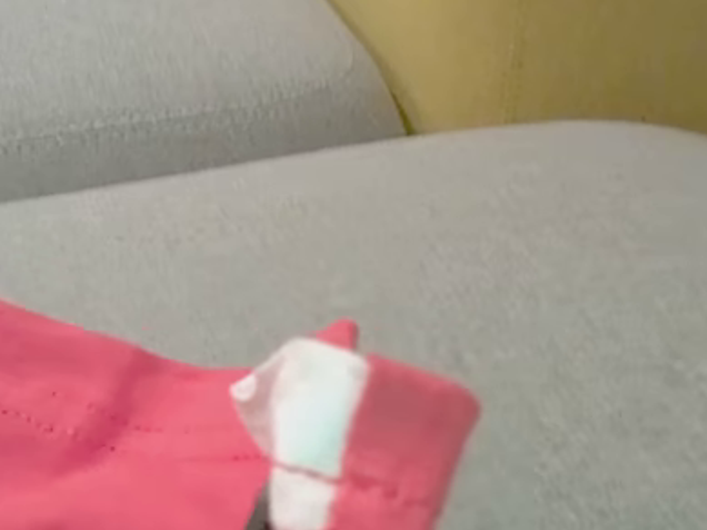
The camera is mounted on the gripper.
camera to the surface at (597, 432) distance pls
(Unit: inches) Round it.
9 inches
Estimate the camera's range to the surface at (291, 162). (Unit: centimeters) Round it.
39 centimeters
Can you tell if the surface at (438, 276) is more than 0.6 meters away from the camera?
no
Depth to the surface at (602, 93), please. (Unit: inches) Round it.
20 inches
